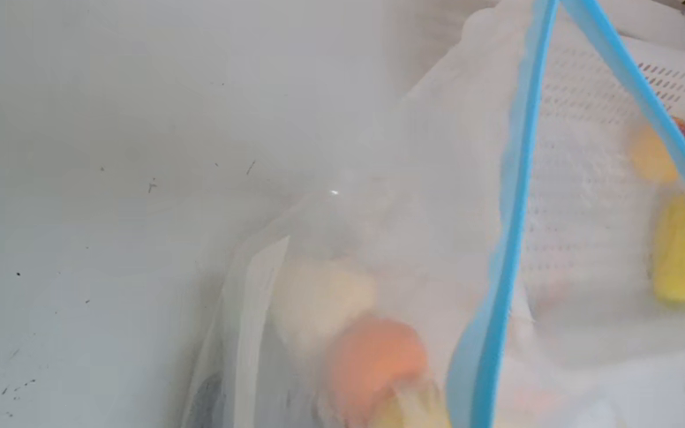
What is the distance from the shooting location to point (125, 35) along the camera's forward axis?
444 mm

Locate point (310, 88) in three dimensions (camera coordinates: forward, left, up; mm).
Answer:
(478, 21, 94)

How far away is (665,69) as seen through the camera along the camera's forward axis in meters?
0.508

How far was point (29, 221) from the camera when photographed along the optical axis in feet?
1.273

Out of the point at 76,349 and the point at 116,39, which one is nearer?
the point at 76,349

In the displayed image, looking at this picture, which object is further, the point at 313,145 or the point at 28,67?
the point at 313,145

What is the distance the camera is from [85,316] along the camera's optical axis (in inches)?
15.02

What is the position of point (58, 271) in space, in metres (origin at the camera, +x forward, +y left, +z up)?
(0.385, 0.152, -0.027)

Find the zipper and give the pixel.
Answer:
[515, 228]

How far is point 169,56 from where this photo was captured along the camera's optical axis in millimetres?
449

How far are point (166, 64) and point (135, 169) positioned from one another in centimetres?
7.7

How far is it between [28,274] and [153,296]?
2.47 inches

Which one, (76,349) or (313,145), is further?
(313,145)

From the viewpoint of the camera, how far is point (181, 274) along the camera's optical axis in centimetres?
40.4

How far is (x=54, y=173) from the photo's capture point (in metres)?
0.400

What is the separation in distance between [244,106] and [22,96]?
12.9 cm

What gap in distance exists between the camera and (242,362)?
39.3 centimetres

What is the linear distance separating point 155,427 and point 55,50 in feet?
0.753
